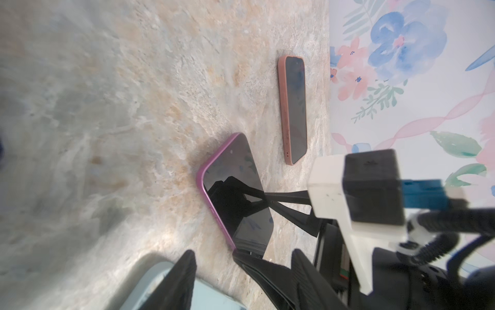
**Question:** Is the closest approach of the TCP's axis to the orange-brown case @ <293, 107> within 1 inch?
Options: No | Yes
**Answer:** No

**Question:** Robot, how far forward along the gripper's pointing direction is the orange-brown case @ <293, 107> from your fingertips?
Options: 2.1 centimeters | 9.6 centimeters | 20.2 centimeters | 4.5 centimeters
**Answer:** 20.2 centimeters

